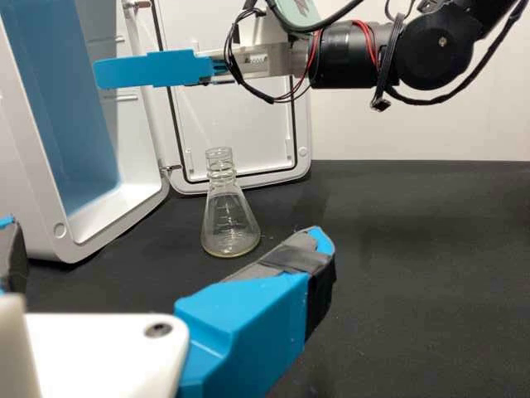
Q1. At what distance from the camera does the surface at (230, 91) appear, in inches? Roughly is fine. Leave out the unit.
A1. 26

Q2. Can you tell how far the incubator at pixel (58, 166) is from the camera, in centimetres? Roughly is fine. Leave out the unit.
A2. 69

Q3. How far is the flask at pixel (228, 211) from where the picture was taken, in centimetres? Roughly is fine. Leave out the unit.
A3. 47

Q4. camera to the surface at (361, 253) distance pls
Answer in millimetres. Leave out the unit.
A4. 461

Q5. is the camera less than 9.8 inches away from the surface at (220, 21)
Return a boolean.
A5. False

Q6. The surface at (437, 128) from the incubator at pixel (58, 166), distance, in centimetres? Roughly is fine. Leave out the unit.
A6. 74

